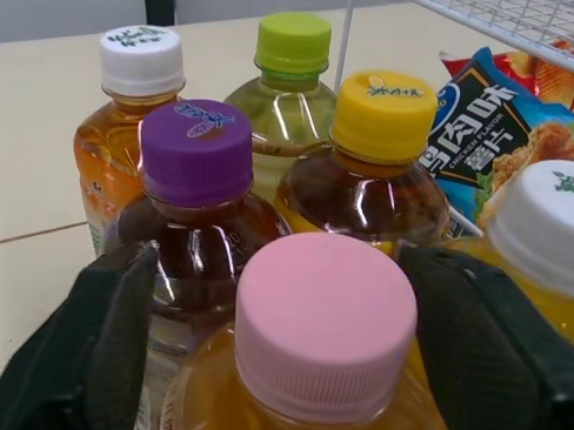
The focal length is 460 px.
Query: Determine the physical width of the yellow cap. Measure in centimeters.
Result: 2.6
